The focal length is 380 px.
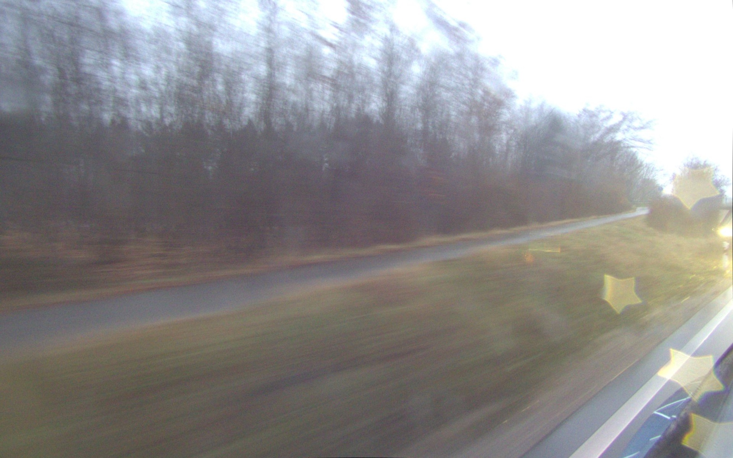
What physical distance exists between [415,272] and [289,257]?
10.3 feet

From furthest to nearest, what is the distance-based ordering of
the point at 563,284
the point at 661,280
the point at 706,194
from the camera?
the point at 706,194, the point at 661,280, the point at 563,284

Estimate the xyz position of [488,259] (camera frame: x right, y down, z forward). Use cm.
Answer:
(261, 69, 781)

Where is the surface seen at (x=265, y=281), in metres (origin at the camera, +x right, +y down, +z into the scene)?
(-1.49, 0.85, 5.90)

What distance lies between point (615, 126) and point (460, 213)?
24.4m

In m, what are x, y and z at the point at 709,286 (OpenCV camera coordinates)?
(8.95, 1.54, 9.74)

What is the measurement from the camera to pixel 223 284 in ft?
19.8

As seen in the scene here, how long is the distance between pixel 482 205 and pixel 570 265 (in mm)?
6807

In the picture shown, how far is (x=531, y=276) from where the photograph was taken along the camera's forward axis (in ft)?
26.2

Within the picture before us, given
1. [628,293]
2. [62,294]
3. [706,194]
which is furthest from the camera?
[706,194]

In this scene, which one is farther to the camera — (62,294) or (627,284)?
(627,284)

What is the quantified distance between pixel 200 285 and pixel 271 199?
3882mm

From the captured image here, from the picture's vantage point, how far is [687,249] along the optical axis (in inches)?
681

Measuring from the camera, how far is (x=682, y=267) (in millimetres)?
13625

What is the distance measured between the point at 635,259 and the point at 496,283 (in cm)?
831

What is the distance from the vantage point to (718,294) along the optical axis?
8898mm

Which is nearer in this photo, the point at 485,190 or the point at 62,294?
the point at 62,294

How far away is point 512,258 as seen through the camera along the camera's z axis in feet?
28.2

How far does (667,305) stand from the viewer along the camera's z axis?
24.6 feet

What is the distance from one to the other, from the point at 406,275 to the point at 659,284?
314 inches

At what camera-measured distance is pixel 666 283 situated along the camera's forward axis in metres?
9.67

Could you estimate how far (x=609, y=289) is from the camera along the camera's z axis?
806 cm

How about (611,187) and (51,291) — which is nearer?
(51,291)
